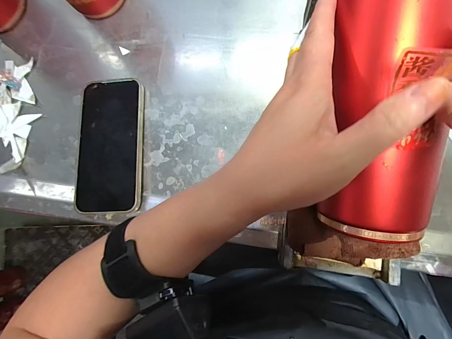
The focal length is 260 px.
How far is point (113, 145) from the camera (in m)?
0.30
